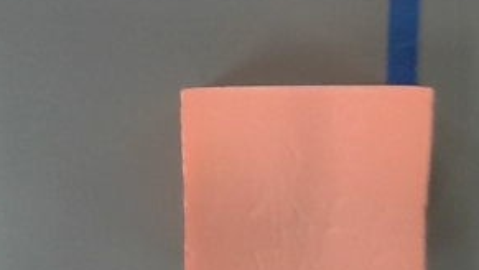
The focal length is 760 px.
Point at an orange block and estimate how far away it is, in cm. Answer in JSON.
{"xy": [306, 176], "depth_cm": 18.1}
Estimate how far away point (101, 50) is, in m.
0.243
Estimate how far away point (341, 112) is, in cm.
18.0
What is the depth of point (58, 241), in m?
0.246
